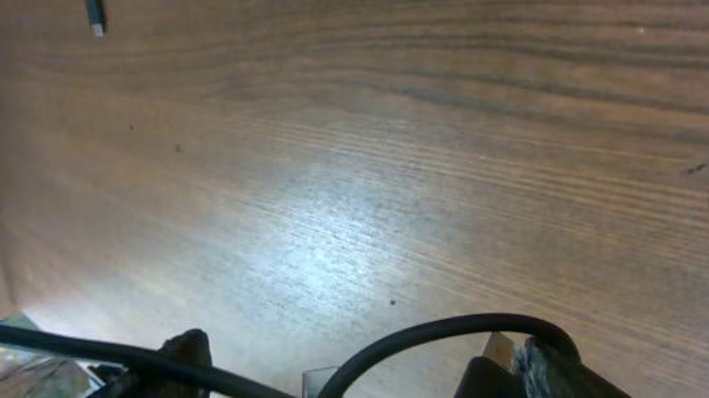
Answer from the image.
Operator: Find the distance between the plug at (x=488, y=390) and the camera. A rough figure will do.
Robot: 10 cm
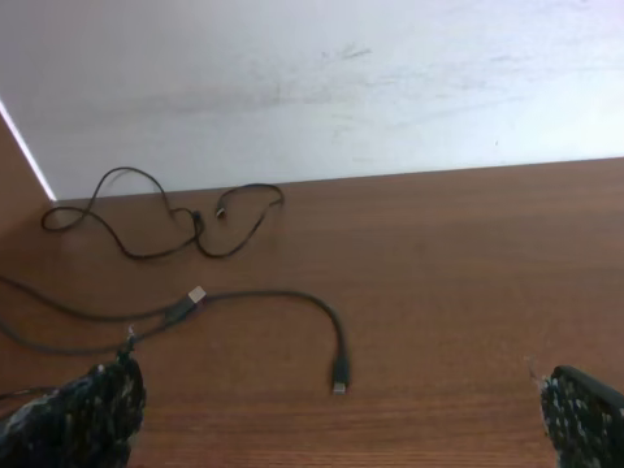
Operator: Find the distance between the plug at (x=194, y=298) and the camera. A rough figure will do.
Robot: 40 cm
